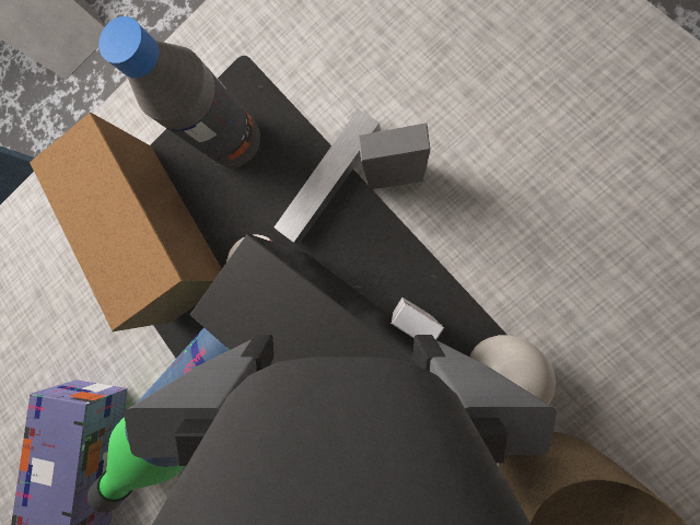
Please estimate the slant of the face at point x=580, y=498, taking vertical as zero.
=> around 90 deg
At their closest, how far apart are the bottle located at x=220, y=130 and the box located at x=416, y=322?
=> around 20.3 cm
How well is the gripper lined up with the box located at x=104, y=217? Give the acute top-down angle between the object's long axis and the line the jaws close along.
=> around 56 deg
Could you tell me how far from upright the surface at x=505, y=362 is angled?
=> around 53 deg
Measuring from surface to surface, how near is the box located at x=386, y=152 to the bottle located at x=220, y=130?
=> around 11.4 cm
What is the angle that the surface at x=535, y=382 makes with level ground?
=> around 16 deg
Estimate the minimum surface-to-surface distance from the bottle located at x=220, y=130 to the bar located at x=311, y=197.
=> around 6.9 cm
